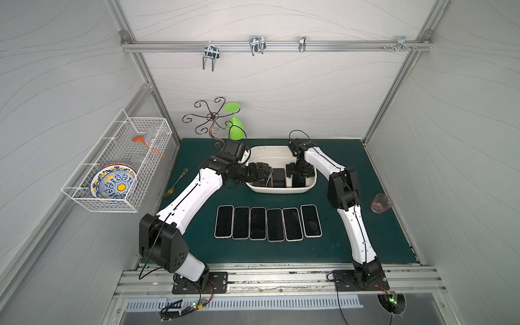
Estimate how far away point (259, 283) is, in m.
0.758
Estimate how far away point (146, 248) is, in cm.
44.7
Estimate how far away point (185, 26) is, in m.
0.792
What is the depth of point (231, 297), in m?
0.721
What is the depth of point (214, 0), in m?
0.730
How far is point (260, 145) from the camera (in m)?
1.102
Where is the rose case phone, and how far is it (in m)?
(241, 215), 0.920 m
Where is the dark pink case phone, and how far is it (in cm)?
(310, 214), 93.4 cm
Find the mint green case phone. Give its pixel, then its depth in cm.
(257, 224), 89.0 cm
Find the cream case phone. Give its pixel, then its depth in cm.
(291, 219), 90.4 cm
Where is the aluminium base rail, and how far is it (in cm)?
(300, 280), 76.4 cm
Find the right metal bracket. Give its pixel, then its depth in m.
(401, 43), 0.781 m
